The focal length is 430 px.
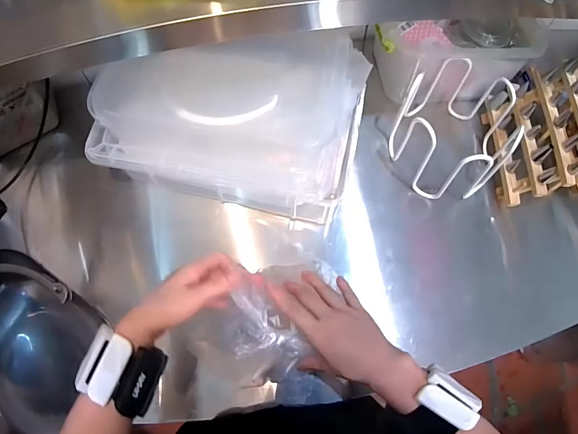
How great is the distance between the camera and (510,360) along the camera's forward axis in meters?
1.238

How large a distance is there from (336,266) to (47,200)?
2.990 feet

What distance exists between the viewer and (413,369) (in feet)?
1.308

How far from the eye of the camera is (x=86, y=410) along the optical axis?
1.086 ft

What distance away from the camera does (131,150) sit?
0.559m

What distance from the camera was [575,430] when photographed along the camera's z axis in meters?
1.132

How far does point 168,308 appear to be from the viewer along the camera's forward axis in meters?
0.391

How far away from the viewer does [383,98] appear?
2.298 feet

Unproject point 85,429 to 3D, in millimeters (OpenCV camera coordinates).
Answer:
(-180, 200, 321)

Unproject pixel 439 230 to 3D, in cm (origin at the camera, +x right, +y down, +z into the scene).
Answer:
(24.6, 2.6, 66.9)

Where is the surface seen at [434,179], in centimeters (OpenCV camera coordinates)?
(23.9, -5.8, 67.2)

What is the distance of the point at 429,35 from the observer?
61.8 centimetres

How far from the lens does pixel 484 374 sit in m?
1.229
